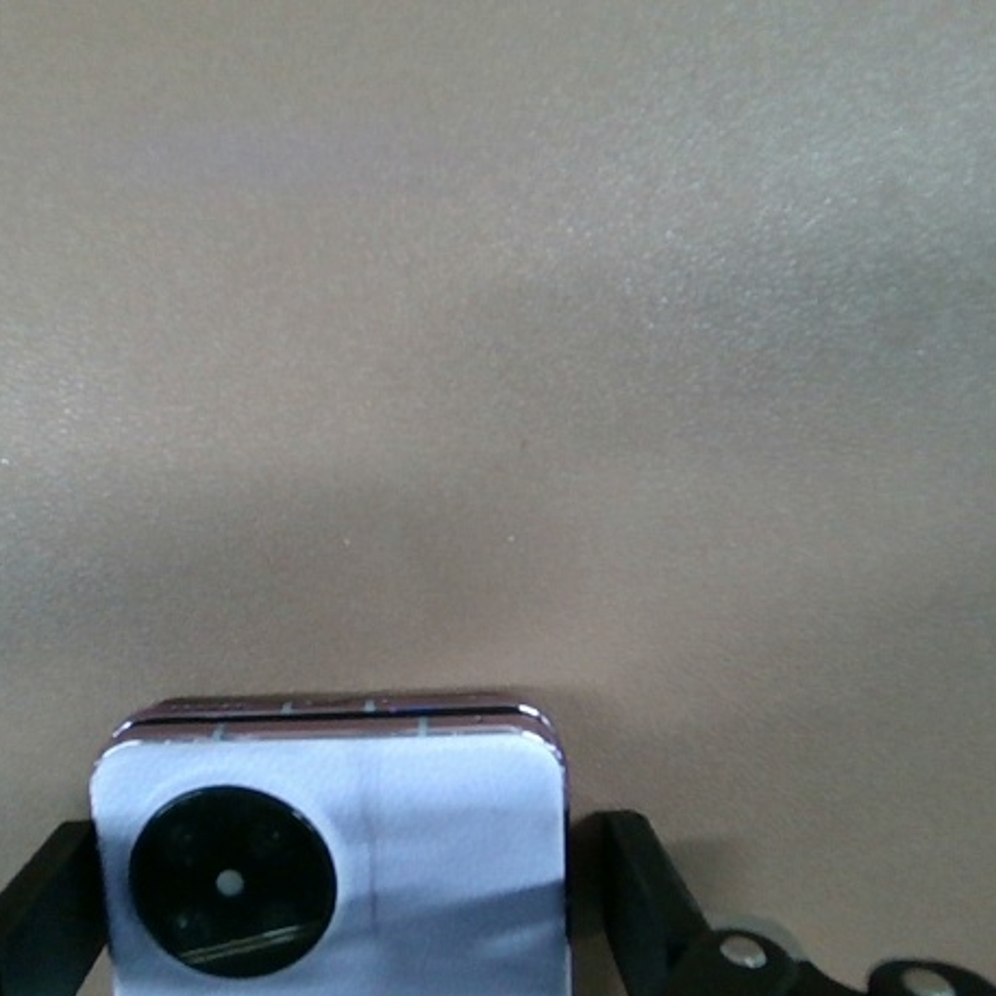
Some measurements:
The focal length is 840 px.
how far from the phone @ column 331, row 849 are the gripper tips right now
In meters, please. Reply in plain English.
The fingertips are 0.040 meters from the phone @ column 331, row 849.

